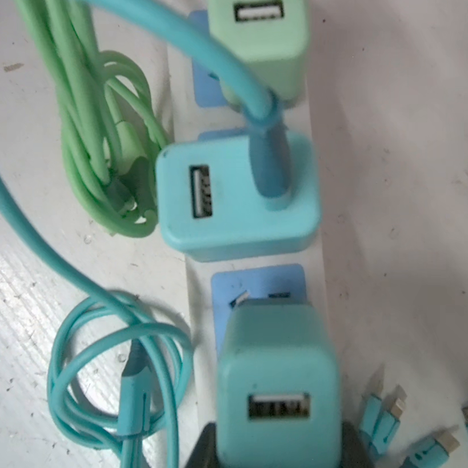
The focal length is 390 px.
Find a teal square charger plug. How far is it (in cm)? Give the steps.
Location: (218, 221)
Edge pixels: (158, 204), (318, 189)
Size in the image = sqrt((318 - 158)^2 + (204 - 189)^2) = 161 px
Physical size ≈ 3.9 cm
Distance = focal length * physical size / size in the image = 390 * 3.9 / 161 = 9.4 cm
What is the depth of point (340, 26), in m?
0.172
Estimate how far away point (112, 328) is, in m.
0.163
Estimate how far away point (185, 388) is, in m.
0.161
